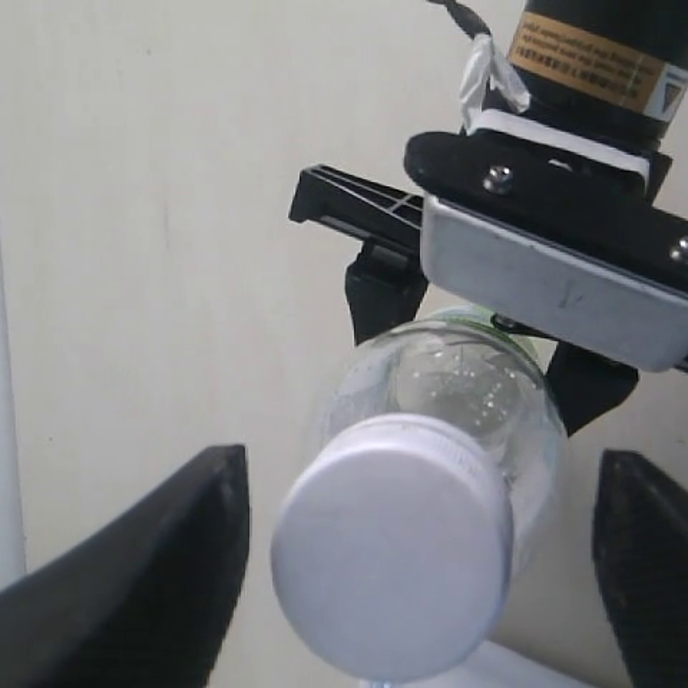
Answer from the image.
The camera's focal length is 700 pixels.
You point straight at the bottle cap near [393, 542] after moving 0.6 centimetres to the left and 0.1 centimetres down.
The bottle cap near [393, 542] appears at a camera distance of 11.1 centimetres.
